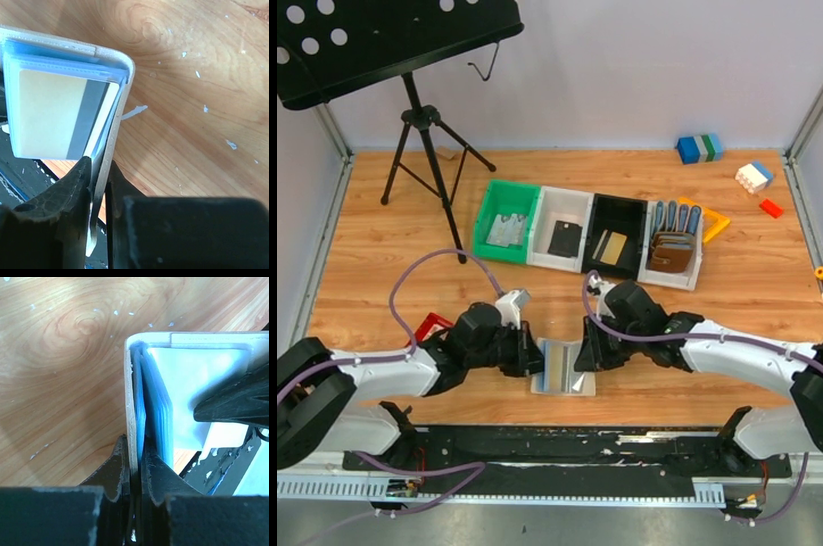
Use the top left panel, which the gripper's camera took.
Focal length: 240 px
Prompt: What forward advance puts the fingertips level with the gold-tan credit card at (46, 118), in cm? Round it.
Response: 2 cm

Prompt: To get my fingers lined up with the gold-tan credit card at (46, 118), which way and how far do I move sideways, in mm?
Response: 32 mm left

